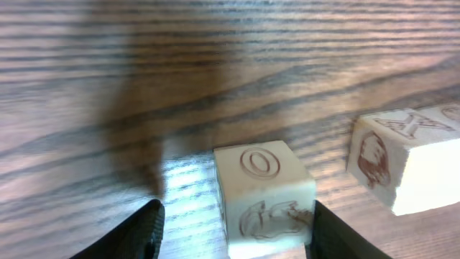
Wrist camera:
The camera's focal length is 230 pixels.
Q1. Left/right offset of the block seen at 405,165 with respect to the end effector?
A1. 62 millimeters right.

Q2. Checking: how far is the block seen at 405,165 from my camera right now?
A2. 81 millimeters.

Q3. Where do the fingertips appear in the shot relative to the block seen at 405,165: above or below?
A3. Below.

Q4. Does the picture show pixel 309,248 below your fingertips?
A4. Yes.

